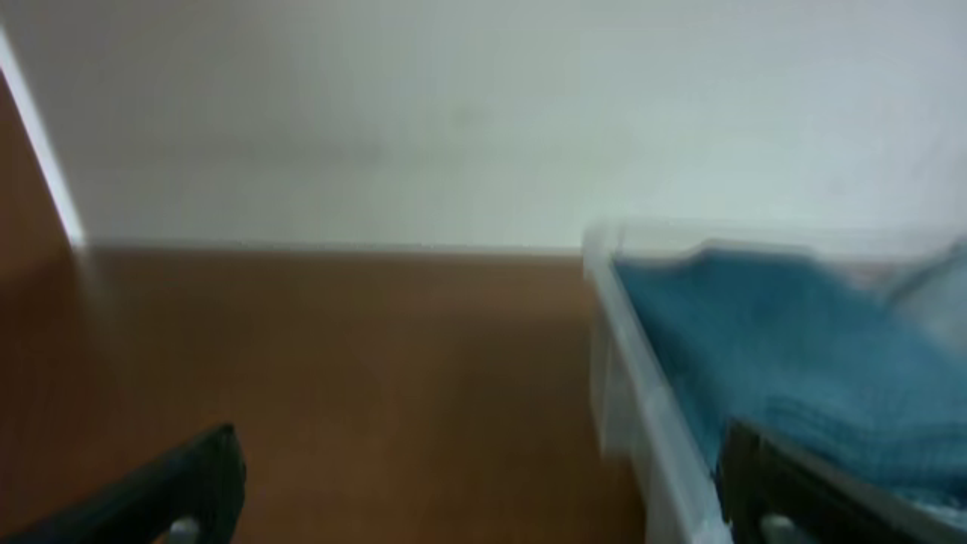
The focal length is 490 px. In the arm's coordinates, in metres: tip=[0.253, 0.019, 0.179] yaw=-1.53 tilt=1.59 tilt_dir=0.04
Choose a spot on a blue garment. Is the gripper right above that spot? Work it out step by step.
Blue garment: at (790, 355)
Where the gripper would land: below the image
Error right in the image ≈ 0.156 m
Error up in the image ≈ 0.132 m
Image right, in the arm's axes = (cos(yaw), sin(yaw)) = (cos(-1.53), sin(-1.53)) = (0.041, -0.999)
Image up, in the arm's axes = (-sin(yaw), cos(yaw)) = (0.999, 0.041)
Move = error right · image right + error up · image up = 0.156 · (0.041, -0.999) + 0.132 · (0.999, 0.041) = (0.138, -0.150) m
Target = tip + move = (0.253, 0.019) + (0.138, -0.150) = (0.391, -0.131) m
Length of the move = √(0.138² + (-0.150)²) = 0.204 m
Lined up (within 0.02 m)? 0.204 ≥ 0.02, so no
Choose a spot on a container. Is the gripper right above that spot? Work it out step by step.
Container: at (656, 428)
Where the gripper would land: below the image
Error right in the image ≈ 0.065 m
Error up in the image ≈ 0.066 m
Image right, in the arm's axes = (cos(yaw), sin(yaw)) = (cos(-1.53), sin(-1.53)) = (0.041, -0.999)
Image up, in the arm's axes = (-sin(yaw), cos(yaw)) = (0.999, 0.041)
Move = error right · image right + error up · image up = 0.065 · (0.041, -0.999) + 0.066 · (0.999, 0.041) = (0.069, -0.062) m
Target = tip + move = (0.253, 0.019) + (0.069, -0.062) = (0.322, -0.043) m
Length of the move = √(0.069² + (-0.062)²) = 0.093 m
Lined up (within 0.02 m)? 0.093 ≥ 0.02, so no
